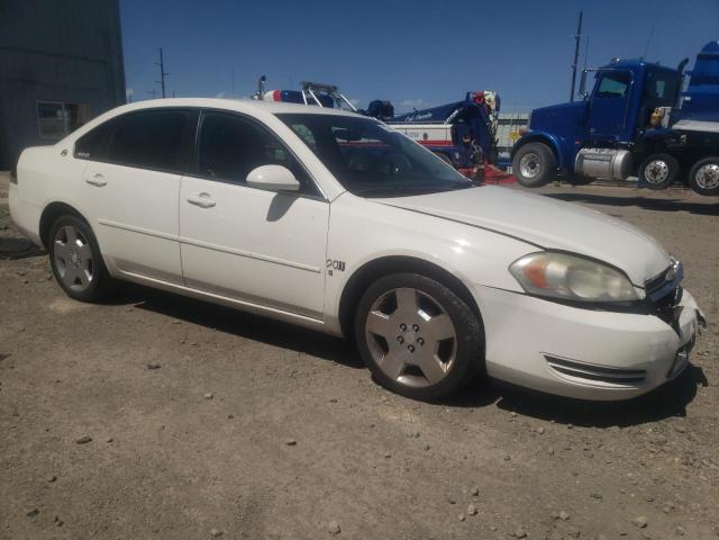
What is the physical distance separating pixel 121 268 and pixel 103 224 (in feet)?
1.06

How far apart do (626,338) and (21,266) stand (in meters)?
5.29

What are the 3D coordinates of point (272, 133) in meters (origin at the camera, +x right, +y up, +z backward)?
(-0.52, 0.81, -3.53)

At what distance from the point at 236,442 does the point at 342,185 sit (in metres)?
1.47

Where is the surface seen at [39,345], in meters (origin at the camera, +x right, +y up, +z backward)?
(-2.03, -0.48, -3.78)

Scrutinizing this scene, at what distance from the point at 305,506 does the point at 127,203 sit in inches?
99.1

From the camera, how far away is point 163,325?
4176mm

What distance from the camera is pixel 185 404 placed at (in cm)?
308

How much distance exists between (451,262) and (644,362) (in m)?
0.97

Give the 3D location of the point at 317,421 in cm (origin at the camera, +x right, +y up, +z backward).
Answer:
(-21, -75, -295)

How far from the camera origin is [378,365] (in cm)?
321

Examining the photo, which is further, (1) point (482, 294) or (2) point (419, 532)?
(1) point (482, 294)

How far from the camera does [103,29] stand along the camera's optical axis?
18.8 meters

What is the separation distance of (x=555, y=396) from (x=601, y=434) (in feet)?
1.28

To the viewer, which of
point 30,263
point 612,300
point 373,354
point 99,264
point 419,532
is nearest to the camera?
point 419,532

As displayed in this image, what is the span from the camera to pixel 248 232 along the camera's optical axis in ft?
11.3

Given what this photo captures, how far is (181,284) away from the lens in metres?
3.87

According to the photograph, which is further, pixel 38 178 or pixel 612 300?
pixel 38 178

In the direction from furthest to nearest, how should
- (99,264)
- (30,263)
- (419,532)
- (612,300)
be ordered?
(30,263) → (99,264) → (612,300) → (419,532)

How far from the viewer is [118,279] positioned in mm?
4441

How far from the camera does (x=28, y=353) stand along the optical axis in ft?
12.0

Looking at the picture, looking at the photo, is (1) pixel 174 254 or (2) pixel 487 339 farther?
(1) pixel 174 254

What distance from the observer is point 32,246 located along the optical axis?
6352 millimetres
